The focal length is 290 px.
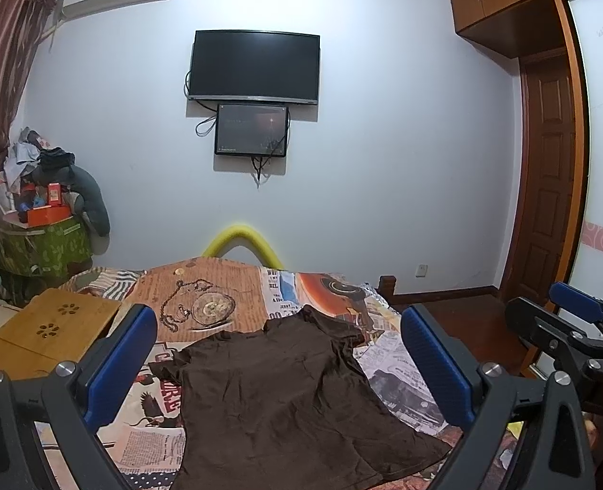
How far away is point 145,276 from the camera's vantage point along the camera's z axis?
0.886 meters

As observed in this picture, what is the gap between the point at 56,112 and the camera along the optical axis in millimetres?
1264

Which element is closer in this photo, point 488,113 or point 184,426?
point 184,426

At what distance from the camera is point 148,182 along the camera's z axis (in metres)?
1.530

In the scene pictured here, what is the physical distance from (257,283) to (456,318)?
159.6cm

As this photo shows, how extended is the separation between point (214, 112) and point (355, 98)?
84.3cm

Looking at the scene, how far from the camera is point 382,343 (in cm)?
61.8

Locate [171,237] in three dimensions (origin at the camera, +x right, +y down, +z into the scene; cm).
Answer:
(-78.5, -3.6, 164.6)

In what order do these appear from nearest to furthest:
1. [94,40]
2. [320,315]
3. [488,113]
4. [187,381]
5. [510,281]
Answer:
[187,381] < [320,315] < [94,40] < [488,113] < [510,281]

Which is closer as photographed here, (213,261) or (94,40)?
(213,261)

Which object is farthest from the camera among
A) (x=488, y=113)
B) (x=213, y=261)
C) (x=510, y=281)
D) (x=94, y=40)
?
(x=510, y=281)

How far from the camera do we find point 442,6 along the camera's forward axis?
1461mm

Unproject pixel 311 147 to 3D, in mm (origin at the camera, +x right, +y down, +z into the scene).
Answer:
(66, -560, 1632)

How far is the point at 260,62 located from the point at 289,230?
3.284ft

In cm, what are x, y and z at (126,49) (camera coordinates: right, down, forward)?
(-105.6, -119.1, 125.7)

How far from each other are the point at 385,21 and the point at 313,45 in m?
0.599

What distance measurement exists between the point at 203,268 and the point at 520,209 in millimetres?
2355

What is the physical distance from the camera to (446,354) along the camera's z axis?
0.086 meters

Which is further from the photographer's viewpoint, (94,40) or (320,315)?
(94,40)

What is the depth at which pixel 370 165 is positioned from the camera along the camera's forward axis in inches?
67.77

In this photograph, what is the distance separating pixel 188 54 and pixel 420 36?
1543 mm

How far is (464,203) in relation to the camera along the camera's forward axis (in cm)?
192.4

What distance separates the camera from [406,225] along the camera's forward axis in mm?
1882
